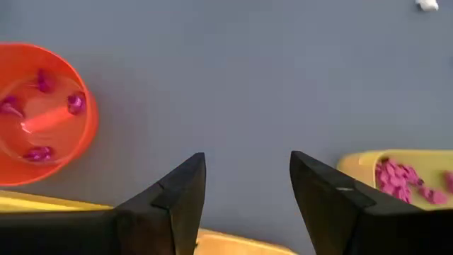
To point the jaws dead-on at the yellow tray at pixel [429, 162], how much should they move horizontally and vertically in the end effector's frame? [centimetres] right by 24.5 / down by 8.6
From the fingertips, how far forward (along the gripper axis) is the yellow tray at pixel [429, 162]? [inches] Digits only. 6.2
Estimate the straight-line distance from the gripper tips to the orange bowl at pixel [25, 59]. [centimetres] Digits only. 23.3
